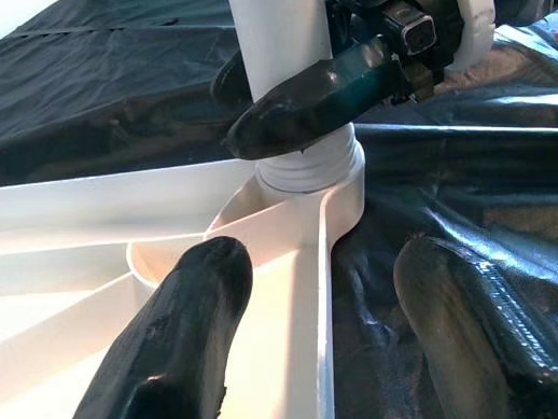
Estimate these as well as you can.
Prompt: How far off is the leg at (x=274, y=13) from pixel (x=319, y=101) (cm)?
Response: 3.3 centimeters.

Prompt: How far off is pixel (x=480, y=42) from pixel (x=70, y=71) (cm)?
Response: 34.3 centimeters.

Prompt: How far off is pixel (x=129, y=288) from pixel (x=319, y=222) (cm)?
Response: 7.8 centimeters.

